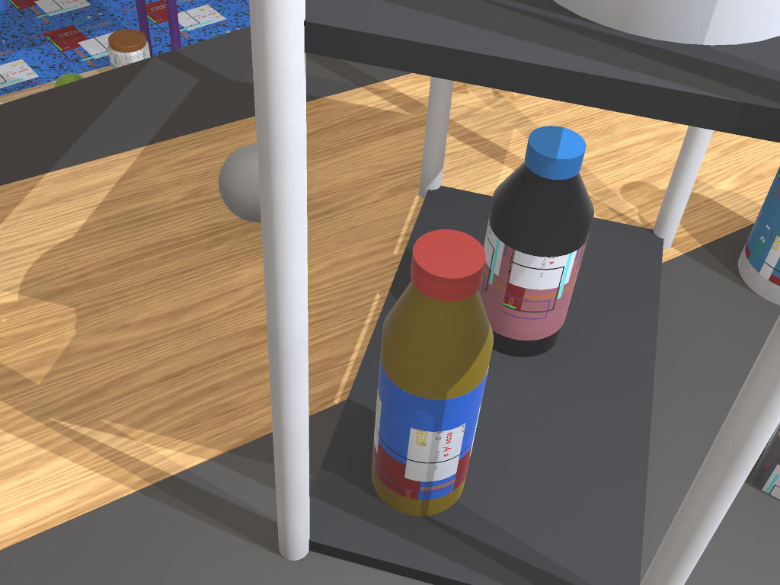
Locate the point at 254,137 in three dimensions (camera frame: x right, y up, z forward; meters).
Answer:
(-0.106, 0.122, 0.707)

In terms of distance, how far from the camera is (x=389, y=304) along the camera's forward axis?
57.0cm

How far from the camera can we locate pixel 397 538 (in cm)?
45.2

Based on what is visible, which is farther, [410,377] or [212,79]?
[212,79]

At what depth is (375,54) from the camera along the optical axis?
0.254 metres

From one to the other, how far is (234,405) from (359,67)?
0.385 meters

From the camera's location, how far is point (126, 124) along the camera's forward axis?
0.710 m

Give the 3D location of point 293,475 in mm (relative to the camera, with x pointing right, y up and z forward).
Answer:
(-43, -81, 399)

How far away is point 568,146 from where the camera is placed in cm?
46.6

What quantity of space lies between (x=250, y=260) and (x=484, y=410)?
0.641ft

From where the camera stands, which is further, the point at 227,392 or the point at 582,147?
the point at 227,392

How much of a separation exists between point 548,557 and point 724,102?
11.02 inches

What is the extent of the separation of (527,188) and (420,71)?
0.231 m

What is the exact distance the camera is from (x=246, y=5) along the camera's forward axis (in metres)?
2.345

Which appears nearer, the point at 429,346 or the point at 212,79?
the point at 429,346

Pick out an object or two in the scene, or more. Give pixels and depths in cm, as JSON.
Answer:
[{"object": "bottle", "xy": [432, 376], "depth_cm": 38.5}]

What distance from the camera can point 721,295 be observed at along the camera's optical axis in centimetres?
60.8

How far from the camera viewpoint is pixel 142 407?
513 millimetres
